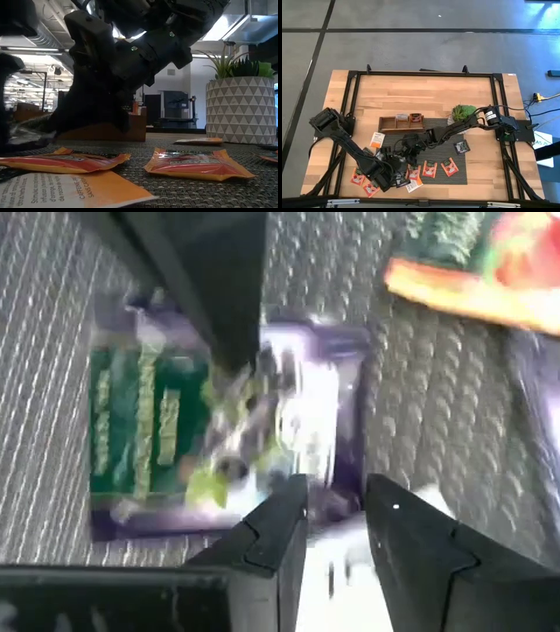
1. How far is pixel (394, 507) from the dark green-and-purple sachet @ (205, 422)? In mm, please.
81 millimetres
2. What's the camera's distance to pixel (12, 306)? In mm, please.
167 millimetres
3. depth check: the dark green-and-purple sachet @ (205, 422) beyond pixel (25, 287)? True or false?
false
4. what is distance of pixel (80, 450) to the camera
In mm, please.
149 millimetres
